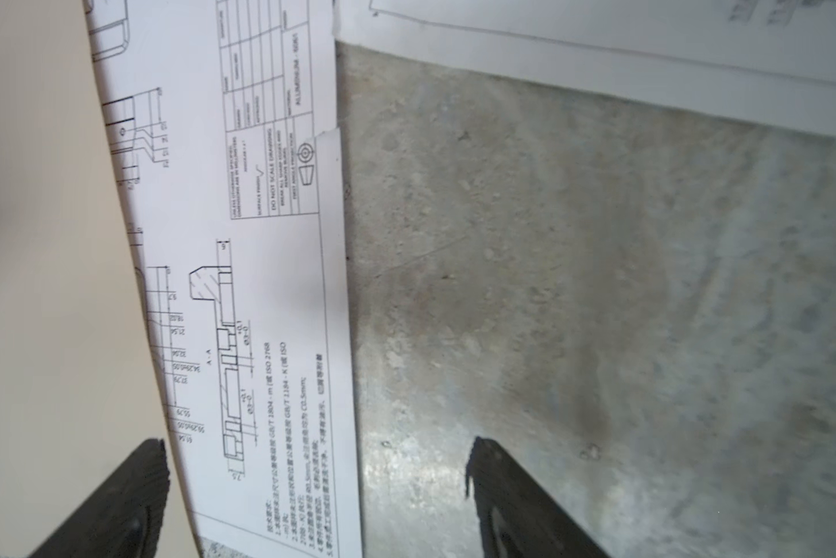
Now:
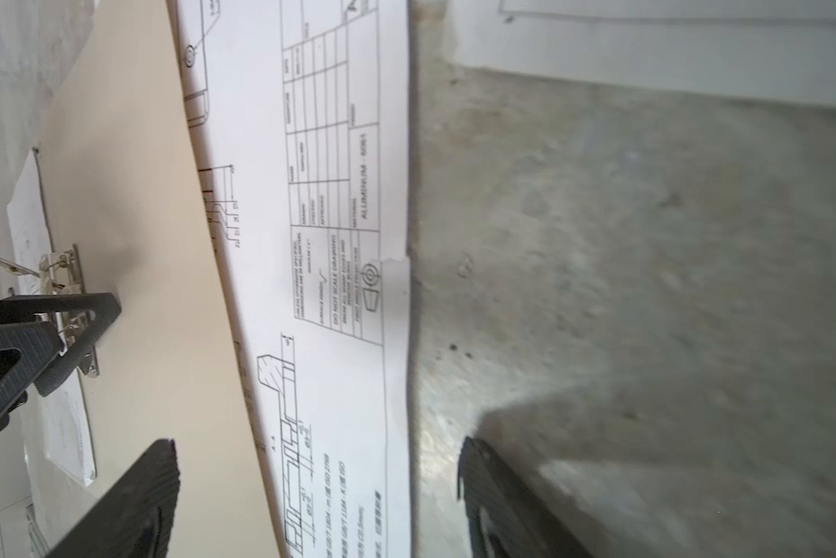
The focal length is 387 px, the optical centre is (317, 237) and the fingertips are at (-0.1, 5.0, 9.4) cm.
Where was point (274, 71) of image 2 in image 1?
out of view
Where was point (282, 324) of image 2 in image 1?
[218, 230]
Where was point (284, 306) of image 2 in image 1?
[219, 212]
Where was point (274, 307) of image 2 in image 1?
[208, 216]
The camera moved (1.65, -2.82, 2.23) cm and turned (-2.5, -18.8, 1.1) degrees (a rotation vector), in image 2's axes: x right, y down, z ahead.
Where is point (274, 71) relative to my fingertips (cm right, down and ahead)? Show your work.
Match in image 1: out of view, so can't triangulate
Depth by eye ≈ 13.3 cm
Right of the camera ≈ -1.5 cm
Down from the camera ≈ -5.3 cm
Offset = (right, down, depth) - fingertips = (-1.5, -5.3, 13.3) - (-0.1, 5.0, 9.4) = (-1.4, -10.3, 3.9) cm
Between the fingers? no
